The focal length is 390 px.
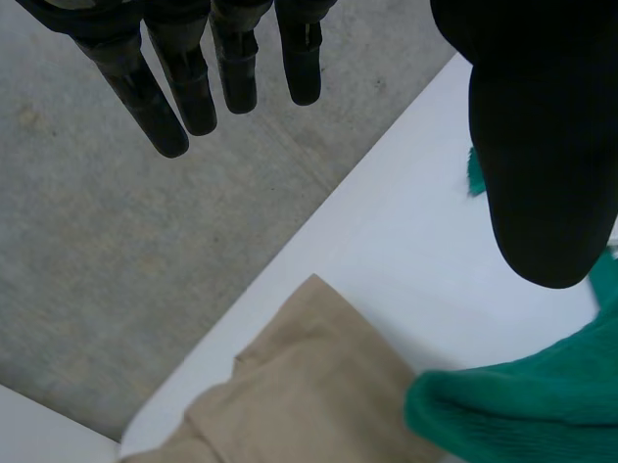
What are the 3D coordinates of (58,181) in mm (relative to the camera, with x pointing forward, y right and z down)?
(548, -359, -72)

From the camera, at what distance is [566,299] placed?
294 millimetres

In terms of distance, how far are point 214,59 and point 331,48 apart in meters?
0.210

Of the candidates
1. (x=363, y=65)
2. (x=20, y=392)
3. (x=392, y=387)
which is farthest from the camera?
(x=363, y=65)

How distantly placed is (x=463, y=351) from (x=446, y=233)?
14.6 cm

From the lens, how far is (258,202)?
0.671 meters

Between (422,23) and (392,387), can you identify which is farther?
(422,23)

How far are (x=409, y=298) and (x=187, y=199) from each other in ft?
1.309

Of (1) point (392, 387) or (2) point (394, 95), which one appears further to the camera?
(2) point (394, 95)

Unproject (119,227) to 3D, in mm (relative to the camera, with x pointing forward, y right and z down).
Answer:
(588, -290, -6)

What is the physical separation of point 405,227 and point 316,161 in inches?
11.09

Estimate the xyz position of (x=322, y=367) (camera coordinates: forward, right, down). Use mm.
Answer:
(359, 13, 128)

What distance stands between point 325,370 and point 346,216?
297mm

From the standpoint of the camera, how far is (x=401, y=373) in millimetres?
316

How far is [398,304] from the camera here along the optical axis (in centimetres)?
38.9

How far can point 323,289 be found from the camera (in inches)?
15.77

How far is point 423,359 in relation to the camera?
326 millimetres

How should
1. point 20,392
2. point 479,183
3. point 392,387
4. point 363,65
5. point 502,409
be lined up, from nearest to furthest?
point 502,409 < point 392,387 < point 479,183 < point 20,392 < point 363,65

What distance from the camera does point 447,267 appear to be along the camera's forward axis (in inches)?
15.13

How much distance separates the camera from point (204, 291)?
65.6 centimetres

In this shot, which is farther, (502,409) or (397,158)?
(397,158)

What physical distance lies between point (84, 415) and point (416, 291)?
1.853 ft

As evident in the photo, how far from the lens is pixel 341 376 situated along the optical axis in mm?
343
